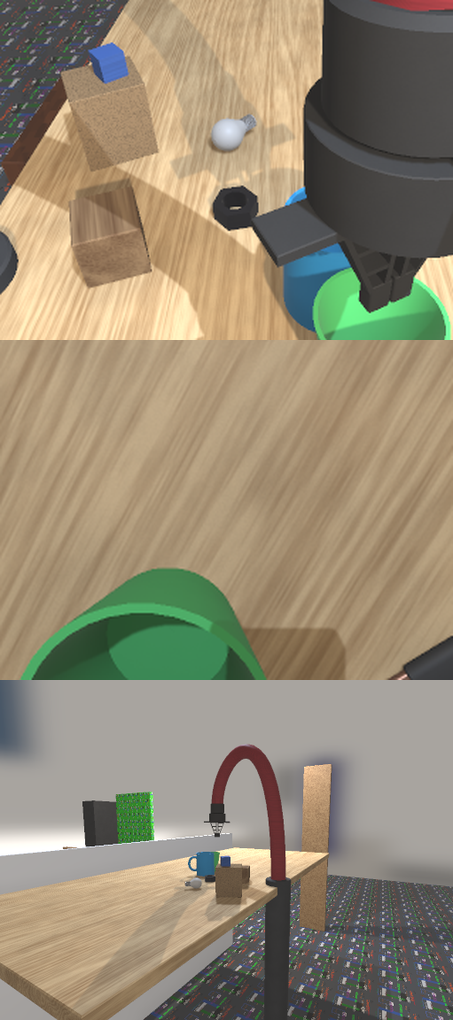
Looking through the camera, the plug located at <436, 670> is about 294mm away.
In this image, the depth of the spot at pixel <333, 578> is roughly 299mm.
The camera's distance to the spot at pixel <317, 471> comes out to 291mm.
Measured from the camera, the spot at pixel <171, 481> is 292mm away.
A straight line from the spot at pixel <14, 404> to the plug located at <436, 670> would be 197mm long.
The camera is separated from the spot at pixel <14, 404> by 287mm.
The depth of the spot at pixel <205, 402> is 286mm.
